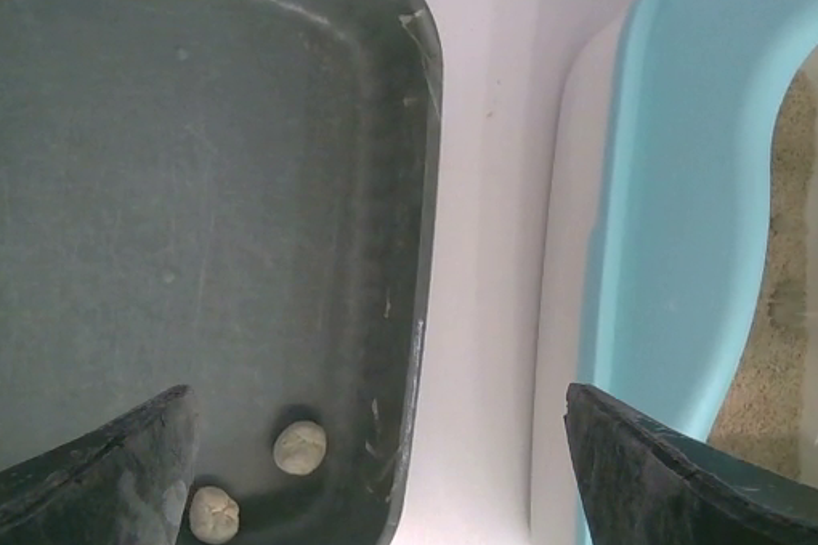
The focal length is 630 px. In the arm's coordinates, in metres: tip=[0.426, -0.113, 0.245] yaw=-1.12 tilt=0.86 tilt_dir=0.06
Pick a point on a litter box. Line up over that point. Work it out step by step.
Litter box: at (676, 90)
Going straight down, the gripper lands at: (223, 318)
Offset right in the image ≈ 0.220 m
Offset up in the image ≈ 0.121 m
Image right, in the arm's axes = (cos(yaw), sin(yaw)) = (cos(-1.12), sin(-1.12)) = (0.436, -0.900)
Image up, in the arm's axes = (-sin(yaw), cos(yaw)) = (0.900, 0.436)
Move = offset right × image right + offset up × image up = 0.220 × (0.436, -0.900) + 0.121 × (0.900, 0.436) = (0.205, -0.145) m
New position = tip + move = (0.426, -0.113) + (0.205, -0.145) = (0.631, -0.258) m
Length of the move = √(0.205² + (-0.145)²) = 0.251 m
Lined up to begin with (within 0.02 m)? 0.251 ≥ 0.02, so no
